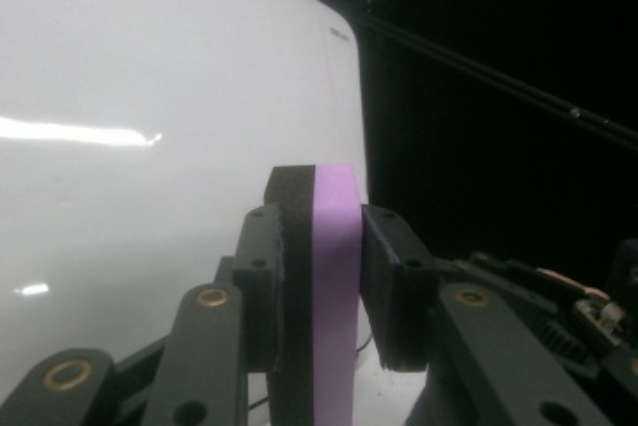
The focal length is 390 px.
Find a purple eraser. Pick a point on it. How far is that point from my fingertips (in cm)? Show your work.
Where the fingertips would meet: at (316, 238), depth: about 11.4 cm
Purple eraser: at (337, 205), depth: about 9.6 cm
Ahead = object depth - fingertip depth = 9.6 - 11.4 = -1.8 cm
Right of the fingertips: about 0.4 cm
Down from the fingertips: about -0.9 cm
Distance = sqrt(ahead^2 + right^2 + down^2) = sqrt((-1.8)^2 + 0.4^2 + (-0.9)^2) = 2.1 cm
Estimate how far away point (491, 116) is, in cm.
256.2
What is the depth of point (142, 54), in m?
0.197
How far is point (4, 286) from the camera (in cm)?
14.7
